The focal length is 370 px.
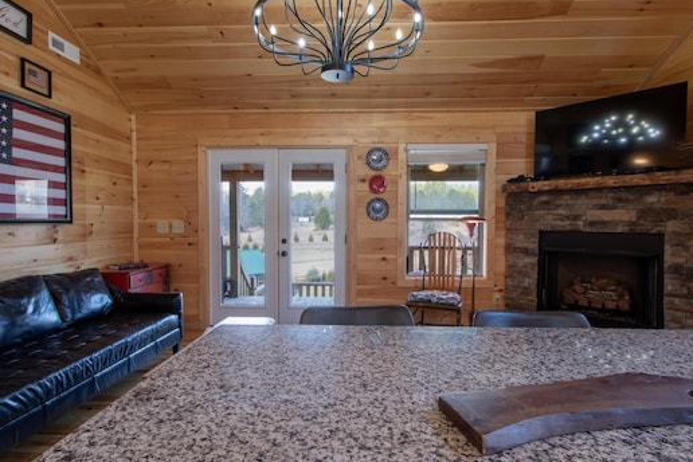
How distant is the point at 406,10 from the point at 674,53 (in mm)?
2411

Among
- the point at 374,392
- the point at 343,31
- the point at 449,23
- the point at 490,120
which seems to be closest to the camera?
the point at 374,392

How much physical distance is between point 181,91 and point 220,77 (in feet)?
1.70

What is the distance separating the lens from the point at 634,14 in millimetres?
2904

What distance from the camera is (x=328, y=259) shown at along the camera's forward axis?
13.9ft

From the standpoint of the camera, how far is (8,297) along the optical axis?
2.38 meters

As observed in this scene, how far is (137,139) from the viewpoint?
13.6 ft

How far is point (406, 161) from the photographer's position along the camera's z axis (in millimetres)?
4088

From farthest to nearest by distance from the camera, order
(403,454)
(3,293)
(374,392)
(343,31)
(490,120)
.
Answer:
(490,120), (3,293), (343,31), (374,392), (403,454)

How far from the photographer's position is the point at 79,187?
336 centimetres

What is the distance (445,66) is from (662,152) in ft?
6.35

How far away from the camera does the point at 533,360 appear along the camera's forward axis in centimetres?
96

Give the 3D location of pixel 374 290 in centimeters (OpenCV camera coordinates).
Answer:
(31, 65, 420)

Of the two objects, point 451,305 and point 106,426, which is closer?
point 106,426

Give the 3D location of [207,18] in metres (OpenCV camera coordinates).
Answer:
(-1.16, -1.78, 3.03)

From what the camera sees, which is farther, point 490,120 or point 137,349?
point 490,120

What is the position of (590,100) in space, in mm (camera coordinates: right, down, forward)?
(2510, -1354, 3801)

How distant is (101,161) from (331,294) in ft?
8.92

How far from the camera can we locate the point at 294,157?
4.15 meters

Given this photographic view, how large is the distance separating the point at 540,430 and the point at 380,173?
11.8 ft

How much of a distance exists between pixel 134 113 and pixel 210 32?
157 centimetres

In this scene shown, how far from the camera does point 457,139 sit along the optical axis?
4048 millimetres
